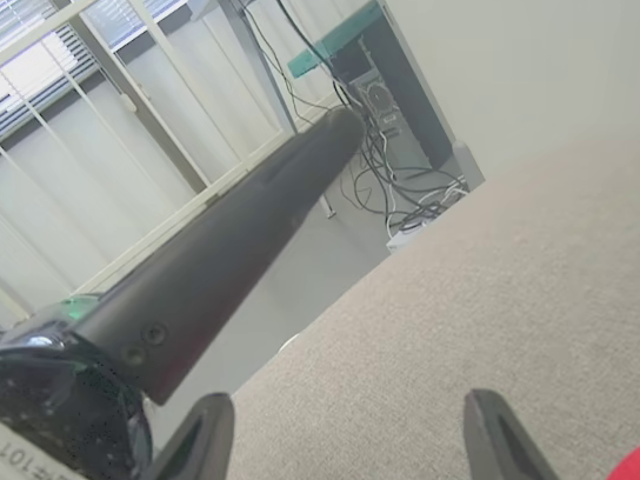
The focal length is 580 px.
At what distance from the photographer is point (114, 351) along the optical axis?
0.362 feet

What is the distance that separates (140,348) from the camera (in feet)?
0.363

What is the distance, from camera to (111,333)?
11.0 cm

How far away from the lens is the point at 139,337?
0.363 ft

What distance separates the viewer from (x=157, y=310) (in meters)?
0.112
